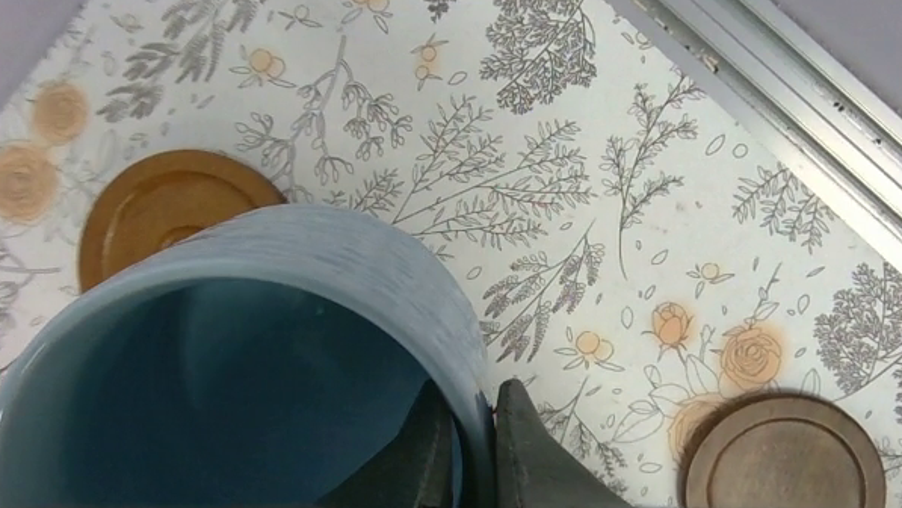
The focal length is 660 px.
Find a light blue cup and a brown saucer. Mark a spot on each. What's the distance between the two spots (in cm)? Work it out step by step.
Light blue cup: pixel (212, 389), depth ~ 16.6 cm
Brown saucer: pixel (186, 189), depth ~ 30.5 cm
Offset in the image plane ~ 10.4 cm
Depth offset = 30.5 - 16.6 = 13.9 cm
Total distance = sqrt(offset in the image plane**2 + depth offset**2) = sqrt(10.4**2 + 13.9**2) = 17.4 cm
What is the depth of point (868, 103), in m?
0.295
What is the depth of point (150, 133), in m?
0.313
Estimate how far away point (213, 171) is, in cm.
30.1
